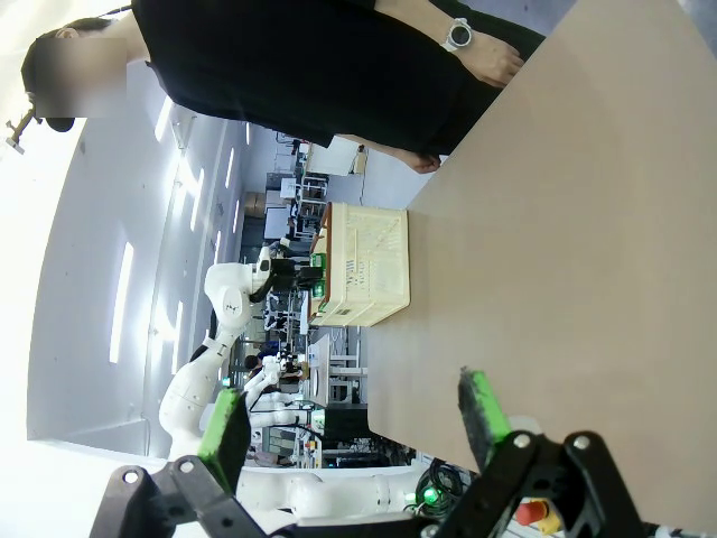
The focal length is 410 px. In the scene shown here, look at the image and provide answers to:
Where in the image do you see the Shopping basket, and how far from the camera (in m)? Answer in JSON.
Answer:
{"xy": [364, 263], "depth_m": 0.962}

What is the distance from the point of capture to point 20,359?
1.71 meters

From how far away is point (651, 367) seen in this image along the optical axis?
0.30 metres

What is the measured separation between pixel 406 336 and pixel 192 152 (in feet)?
14.41

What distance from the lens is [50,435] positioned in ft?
6.59

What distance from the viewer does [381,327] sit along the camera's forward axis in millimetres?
1203

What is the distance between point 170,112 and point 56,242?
2192 mm

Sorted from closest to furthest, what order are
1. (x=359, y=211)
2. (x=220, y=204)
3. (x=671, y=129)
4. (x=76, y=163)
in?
(x=671, y=129), (x=359, y=211), (x=76, y=163), (x=220, y=204)

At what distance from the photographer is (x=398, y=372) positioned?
1018mm

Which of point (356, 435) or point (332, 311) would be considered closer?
point (332, 311)

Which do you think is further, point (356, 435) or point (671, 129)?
point (356, 435)

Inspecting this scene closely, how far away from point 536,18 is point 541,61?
56.77 inches

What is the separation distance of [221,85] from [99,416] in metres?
3.13

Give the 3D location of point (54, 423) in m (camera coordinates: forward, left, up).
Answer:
(2.071, 2.066, -1.005)

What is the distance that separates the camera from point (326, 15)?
0.59 m

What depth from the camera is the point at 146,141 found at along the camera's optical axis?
3.35 meters

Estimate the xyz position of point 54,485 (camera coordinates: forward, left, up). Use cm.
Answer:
(127.4, 137.2, -95.0)

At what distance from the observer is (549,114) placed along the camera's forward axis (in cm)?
48.1
